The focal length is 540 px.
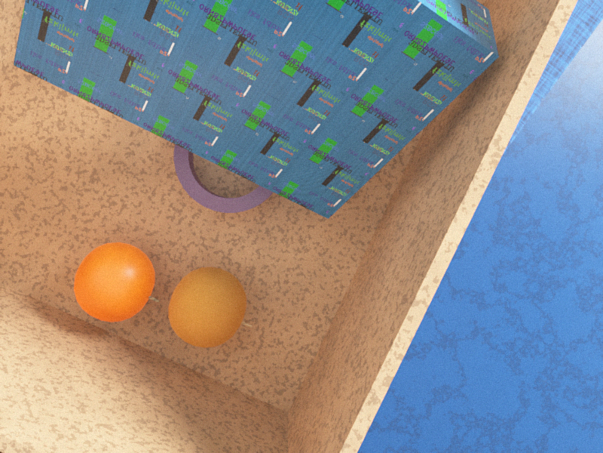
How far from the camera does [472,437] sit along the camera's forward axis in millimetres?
1184

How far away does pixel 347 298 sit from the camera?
1.682ft

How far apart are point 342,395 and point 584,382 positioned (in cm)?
103.0

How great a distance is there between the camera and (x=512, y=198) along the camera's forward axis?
115.3 cm

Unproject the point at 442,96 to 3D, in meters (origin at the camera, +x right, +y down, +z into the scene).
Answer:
(0.097, -0.090, 0.370)

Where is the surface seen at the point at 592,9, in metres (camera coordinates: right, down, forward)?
(0.284, -0.211, 0.524)

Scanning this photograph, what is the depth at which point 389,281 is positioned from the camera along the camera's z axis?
38.9cm

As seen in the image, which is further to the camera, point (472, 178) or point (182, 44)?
point (182, 44)

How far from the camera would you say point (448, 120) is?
1.440 feet

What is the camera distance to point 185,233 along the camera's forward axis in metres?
0.526

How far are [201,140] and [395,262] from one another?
179mm

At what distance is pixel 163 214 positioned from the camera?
524mm

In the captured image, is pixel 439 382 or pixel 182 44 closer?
pixel 182 44

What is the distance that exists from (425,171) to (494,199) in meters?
0.781

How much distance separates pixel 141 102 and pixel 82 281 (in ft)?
0.544

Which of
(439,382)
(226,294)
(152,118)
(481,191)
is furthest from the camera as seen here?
(439,382)

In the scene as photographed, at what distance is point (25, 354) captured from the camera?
41.5 cm
